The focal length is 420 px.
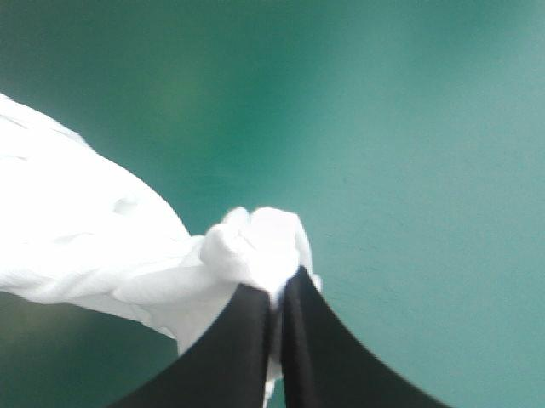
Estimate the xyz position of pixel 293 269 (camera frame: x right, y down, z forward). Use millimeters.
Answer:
(6, 23, 113)

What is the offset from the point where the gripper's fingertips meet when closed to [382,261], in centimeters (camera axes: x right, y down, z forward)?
(10.8, 4.4, 29.0)

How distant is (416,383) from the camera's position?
1.207ft

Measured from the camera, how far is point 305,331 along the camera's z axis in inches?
3.31

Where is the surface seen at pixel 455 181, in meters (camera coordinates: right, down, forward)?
(0.193, -0.003, 0.444)

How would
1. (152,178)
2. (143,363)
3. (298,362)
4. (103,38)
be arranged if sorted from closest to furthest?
1. (298,362)
2. (143,363)
3. (152,178)
4. (103,38)

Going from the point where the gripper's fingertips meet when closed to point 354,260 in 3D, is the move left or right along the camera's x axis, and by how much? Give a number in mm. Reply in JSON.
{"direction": "right", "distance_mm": 80}

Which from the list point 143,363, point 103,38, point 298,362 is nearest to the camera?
point 298,362

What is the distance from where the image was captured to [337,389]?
0.06 m

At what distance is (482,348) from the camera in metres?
0.38

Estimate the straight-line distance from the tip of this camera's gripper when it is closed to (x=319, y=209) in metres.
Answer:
0.32

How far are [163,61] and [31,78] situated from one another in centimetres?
16.7

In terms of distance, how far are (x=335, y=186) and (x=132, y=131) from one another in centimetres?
24.3

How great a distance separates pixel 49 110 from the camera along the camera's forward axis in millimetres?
512

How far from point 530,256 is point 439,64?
24.1cm

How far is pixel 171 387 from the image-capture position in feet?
0.21

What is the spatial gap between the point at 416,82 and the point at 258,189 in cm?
23.0

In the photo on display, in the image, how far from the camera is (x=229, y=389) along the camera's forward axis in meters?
0.06

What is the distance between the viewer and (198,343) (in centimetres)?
7.9

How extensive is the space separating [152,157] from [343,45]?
0.892 ft

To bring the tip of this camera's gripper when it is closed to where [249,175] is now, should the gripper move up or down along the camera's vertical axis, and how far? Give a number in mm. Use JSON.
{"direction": "up", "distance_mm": 42}

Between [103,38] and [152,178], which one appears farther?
[103,38]

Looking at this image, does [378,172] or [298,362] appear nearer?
[298,362]

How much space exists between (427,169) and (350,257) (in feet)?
0.43

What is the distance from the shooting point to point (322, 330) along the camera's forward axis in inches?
3.30

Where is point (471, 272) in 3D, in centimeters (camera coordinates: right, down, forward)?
(19.1, 8.4, 40.5)
